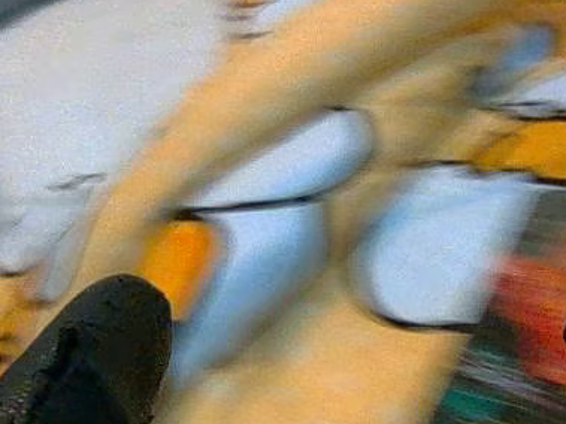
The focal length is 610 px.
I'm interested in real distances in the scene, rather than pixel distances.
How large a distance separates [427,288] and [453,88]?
149 mm

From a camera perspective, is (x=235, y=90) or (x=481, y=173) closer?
(x=481, y=173)

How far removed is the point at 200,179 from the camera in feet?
1.085

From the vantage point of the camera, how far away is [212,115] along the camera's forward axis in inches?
13.76

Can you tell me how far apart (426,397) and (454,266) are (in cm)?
6.4

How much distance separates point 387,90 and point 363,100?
0.89 inches

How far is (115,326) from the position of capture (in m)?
0.085

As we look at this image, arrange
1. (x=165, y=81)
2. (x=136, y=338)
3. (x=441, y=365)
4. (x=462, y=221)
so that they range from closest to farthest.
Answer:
(x=136, y=338), (x=441, y=365), (x=462, y=221), (x=165, y=81)

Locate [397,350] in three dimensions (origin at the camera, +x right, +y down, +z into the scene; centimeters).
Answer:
(4.4, 5.3, 22.5)

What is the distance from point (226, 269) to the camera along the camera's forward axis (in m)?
0.273

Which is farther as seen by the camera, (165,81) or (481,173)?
(165,81)

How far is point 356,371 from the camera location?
8.82 inches

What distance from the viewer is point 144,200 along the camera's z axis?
13.10 inches

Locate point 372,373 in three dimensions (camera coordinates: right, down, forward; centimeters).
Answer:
(3.4, 6.1, 22.0)

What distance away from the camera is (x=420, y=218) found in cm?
27.5

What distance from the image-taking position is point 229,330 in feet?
0.829

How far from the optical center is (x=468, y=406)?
0.196 m

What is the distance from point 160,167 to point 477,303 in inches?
7.63

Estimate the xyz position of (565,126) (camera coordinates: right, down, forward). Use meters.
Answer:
(0.141, -0.043, 0.296)

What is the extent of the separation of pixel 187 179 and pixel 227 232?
0.058m

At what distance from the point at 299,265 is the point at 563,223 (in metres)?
0.114

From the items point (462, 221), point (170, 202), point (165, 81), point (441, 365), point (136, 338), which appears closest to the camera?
point (136, 338)

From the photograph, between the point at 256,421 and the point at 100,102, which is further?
the point at 100,102
